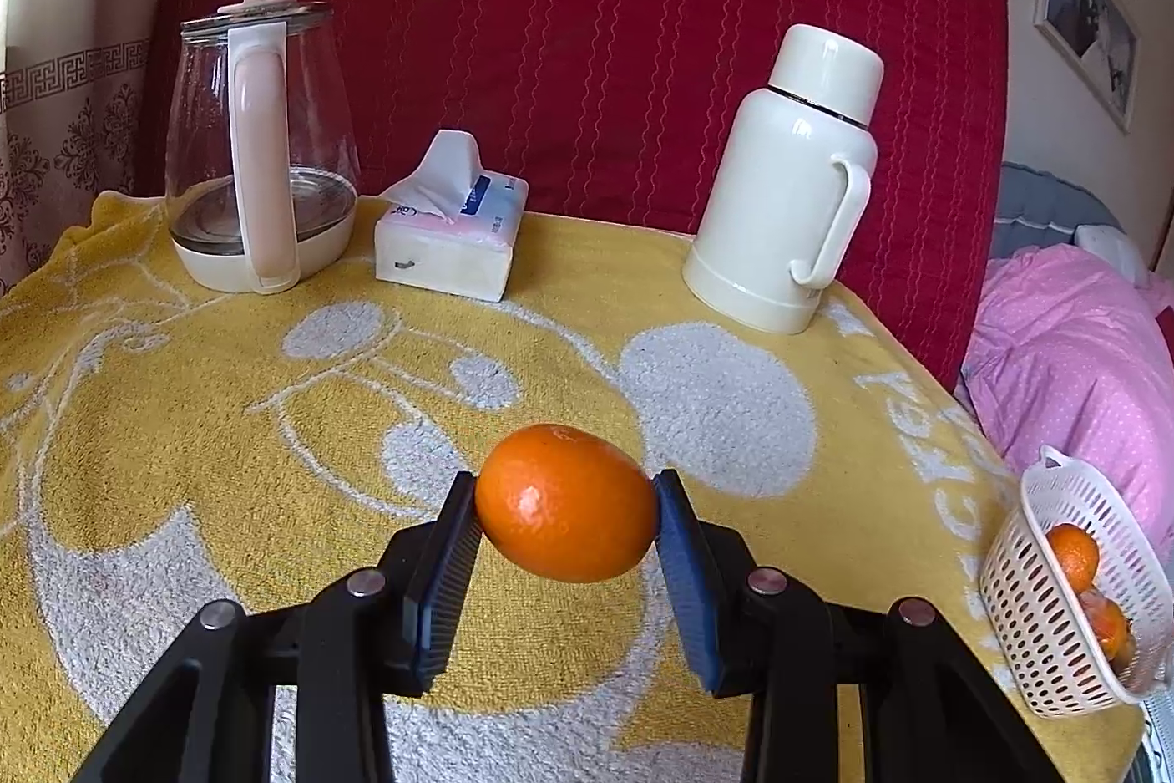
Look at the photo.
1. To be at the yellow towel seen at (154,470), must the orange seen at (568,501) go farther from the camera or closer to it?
farther
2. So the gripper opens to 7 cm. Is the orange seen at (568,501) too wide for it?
no
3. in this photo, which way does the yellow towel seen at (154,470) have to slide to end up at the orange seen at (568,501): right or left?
right
